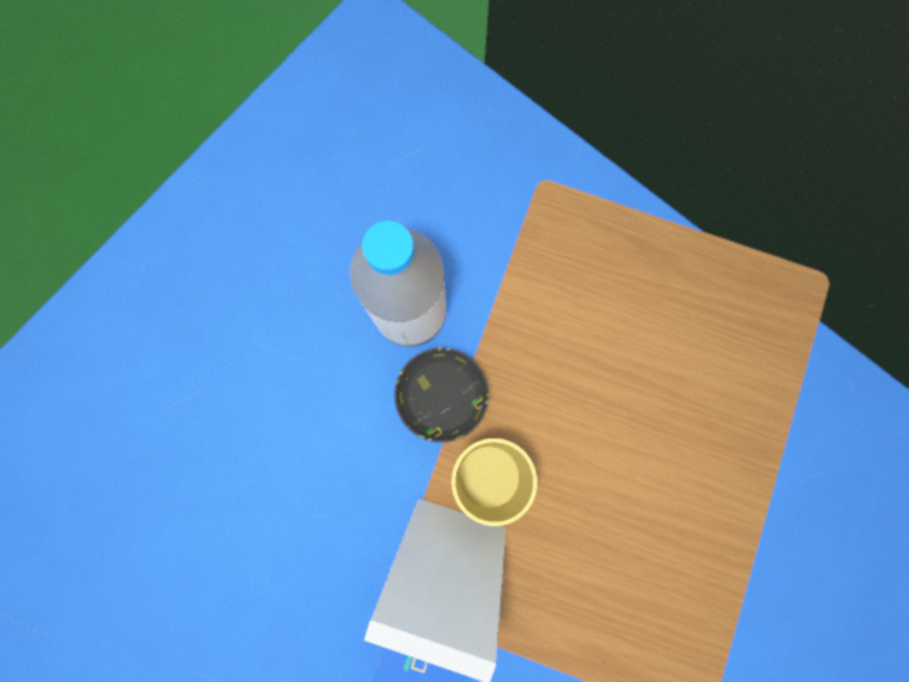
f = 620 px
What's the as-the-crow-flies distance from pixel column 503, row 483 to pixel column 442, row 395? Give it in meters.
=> 0.090 m
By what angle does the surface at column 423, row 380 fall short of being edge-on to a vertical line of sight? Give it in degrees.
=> 89°
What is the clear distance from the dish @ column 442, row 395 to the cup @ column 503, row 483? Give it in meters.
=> 0.011 m
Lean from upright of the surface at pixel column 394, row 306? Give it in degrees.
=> 27°
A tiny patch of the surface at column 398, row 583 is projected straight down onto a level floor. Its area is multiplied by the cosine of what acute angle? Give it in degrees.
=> 68°
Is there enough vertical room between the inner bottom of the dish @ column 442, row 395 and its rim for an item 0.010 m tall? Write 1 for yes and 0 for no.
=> 1
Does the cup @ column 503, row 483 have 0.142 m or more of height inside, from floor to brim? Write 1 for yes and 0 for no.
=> 0
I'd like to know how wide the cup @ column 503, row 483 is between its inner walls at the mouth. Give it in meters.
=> 0.057 m
